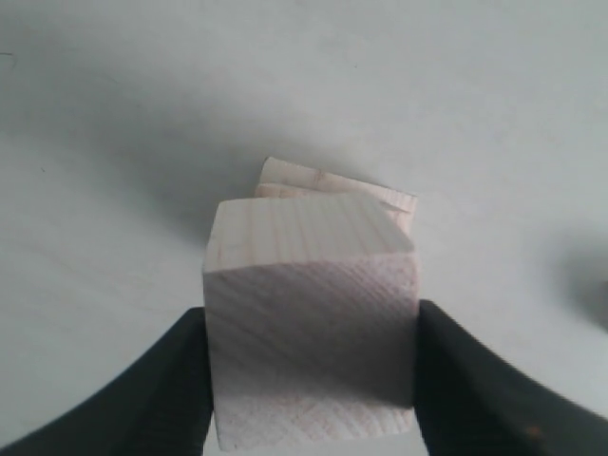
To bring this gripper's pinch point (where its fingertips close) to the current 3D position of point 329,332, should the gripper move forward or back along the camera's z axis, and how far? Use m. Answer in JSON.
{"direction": "back", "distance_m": 0.021}

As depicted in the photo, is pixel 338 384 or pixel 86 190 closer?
pixel 338 384

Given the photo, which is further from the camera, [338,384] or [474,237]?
[474,237]

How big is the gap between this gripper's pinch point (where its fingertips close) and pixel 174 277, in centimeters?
22.7

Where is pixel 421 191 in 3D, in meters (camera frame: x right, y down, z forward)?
(0.078, -0.012, 0.308)

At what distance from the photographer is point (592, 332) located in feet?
0.997

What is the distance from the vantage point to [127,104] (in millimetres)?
323

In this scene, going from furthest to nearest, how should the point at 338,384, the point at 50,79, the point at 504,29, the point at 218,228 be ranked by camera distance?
the point at 50,79, the point at 504,29, the point at 218,228, the point at 338,384

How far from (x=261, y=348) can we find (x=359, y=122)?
237mm

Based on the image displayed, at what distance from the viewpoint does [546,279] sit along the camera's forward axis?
304mm

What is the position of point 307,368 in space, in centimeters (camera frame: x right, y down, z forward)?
(0.1, 3.6, 10.8)

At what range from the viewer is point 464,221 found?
12.09 inches

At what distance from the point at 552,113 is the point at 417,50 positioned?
0.094 meters

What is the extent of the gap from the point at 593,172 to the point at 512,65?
85mm

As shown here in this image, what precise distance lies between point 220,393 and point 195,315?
0.019 m

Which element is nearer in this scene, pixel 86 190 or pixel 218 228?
pixel 218 228

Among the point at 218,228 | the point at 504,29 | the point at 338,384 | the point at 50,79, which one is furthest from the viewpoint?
the point at 50,79

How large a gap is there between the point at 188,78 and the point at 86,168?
0.095m

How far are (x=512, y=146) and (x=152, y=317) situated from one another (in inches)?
10.55

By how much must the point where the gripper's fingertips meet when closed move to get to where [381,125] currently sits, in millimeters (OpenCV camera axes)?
(50, -89, 188)

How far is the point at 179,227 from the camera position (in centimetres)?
32.5

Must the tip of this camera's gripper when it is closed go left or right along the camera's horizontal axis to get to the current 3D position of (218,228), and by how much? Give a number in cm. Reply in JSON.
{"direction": "left", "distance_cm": 2.4}

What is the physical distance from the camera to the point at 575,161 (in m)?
0.299

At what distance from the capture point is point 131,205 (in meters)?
0.327

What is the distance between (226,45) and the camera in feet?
1.033

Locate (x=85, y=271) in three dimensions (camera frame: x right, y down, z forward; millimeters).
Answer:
(-153, 43, 333)

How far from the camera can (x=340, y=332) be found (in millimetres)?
99
